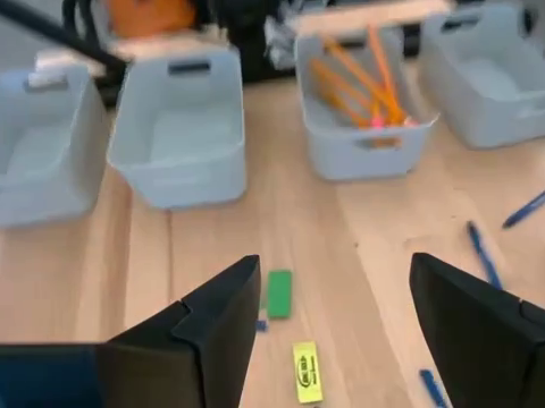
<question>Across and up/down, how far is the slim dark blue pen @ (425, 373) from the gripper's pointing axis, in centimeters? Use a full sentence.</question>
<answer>The alignment correction needed for the slim dark blue pen @ (425, 373) in the gripper frame is 9.4 cm to the right and 18.1 cm down.</answer>
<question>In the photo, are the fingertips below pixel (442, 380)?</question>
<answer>No.</answer>
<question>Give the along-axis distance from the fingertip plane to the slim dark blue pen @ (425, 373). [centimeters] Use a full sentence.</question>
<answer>The forward offset of the slim dark blue pen @ (425, 373) from the gripper's fingertips along the gripper's axis is 13.9 cm.</answer>
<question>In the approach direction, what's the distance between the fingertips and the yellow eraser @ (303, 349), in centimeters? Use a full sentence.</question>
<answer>The along-axis distance from the fingertips to the yellow eraser @ (303, 349) works out to 15.8 cm.</answer>
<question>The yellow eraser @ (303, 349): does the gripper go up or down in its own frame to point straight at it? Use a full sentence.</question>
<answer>In the gripper frame, the vertical direction toward the yellow eraser @ (303, 349) is down.</answer>
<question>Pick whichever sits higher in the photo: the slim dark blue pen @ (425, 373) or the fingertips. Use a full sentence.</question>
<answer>In the photo, the fingertips appear higher than the slim dark blue pen @ (425, 373).</answer>
